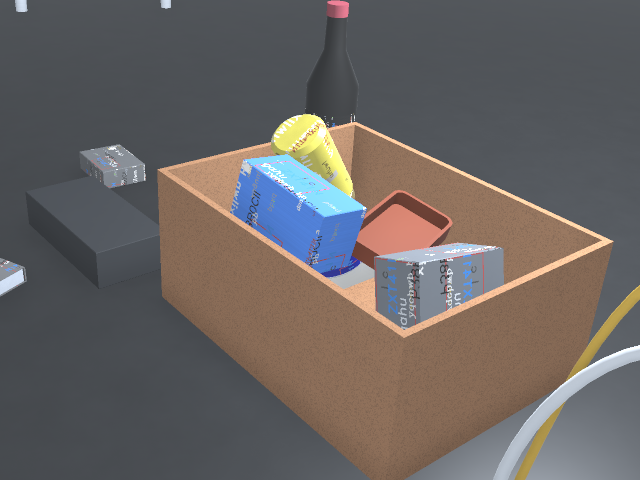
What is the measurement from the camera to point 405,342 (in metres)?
0.688

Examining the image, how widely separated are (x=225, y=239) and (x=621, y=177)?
2.790 feet

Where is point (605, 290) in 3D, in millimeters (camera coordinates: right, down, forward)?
(376, 67, 1105)

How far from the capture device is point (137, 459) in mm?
783

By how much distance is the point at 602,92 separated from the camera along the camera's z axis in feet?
6.127

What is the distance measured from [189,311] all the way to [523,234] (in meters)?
0.393

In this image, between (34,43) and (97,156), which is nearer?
(97,156)

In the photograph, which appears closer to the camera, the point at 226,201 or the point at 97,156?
the point at 226,201

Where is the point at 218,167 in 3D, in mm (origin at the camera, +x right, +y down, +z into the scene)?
(-120, -86, 995)

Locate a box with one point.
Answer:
(434, 280)

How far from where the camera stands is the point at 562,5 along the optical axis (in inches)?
104.21

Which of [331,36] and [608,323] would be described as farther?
[331,36]

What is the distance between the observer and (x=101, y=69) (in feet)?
5.926

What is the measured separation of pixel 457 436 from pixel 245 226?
11.51 inches

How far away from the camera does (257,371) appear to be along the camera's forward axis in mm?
892

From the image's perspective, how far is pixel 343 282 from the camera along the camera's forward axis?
3.467 feet

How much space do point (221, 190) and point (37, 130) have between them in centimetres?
61.7

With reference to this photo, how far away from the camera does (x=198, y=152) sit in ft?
4.708
